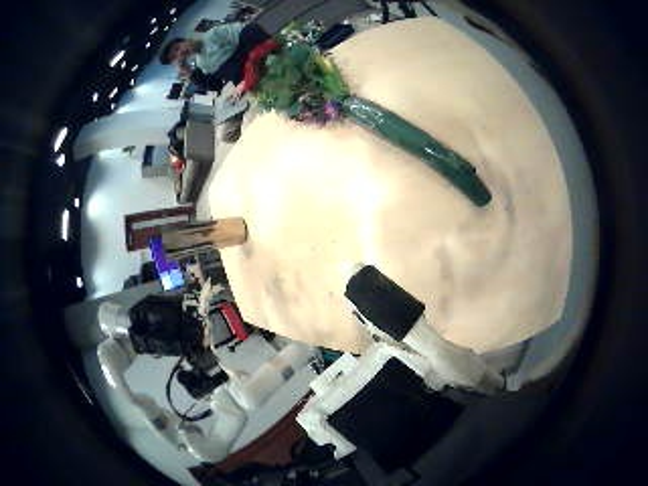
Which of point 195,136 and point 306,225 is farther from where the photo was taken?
point 195,136

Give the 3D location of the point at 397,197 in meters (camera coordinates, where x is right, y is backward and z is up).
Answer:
(0.128, -0.231, 0.069)

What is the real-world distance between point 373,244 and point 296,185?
8.64 inches

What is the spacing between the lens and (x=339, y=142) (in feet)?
0.886

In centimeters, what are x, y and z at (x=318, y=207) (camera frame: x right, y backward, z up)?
(-0.2, -32.4, 6.9)

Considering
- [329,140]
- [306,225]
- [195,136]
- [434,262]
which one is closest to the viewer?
[434,262]

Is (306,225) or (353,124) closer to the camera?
(353,124)

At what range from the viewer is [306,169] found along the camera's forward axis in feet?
1.064

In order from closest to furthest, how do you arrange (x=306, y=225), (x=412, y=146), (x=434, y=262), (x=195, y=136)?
(x=412, y=146) < (x=434, y=262) < (x=306, y=225) < (x=195, y=136)

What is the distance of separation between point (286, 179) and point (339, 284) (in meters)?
0.282

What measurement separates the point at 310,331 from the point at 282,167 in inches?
18.26

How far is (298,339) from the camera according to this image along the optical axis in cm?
45.4

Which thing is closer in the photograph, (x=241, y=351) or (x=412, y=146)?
(x=412, y=146)

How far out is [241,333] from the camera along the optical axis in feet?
4.802

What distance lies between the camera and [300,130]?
1.031 feet

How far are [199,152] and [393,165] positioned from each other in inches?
112.51

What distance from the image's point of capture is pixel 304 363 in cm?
44.6

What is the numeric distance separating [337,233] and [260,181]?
0.295m

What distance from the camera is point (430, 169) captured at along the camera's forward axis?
0.192 m

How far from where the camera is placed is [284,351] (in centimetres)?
45.6

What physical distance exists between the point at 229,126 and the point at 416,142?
1.067 meters

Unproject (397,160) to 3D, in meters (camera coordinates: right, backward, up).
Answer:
(0.128, -0.218, 0.130)

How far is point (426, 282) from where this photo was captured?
223 millimetres
